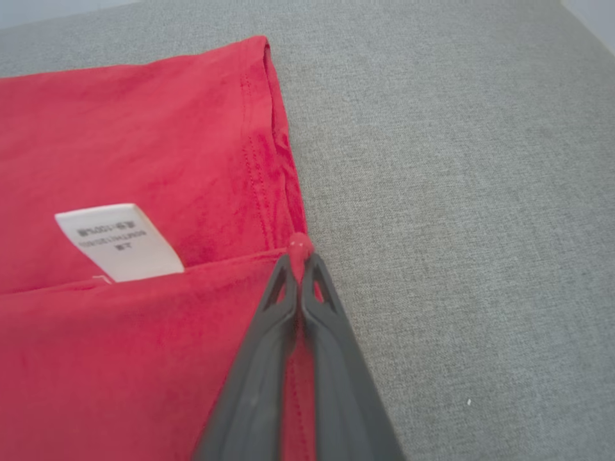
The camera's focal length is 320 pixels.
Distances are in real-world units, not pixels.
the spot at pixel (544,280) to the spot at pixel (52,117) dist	28.3 cm.
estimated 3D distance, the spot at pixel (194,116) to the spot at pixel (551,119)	21.5 cm.
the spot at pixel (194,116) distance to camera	18.7 cm.
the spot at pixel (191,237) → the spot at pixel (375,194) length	9.3 cm.
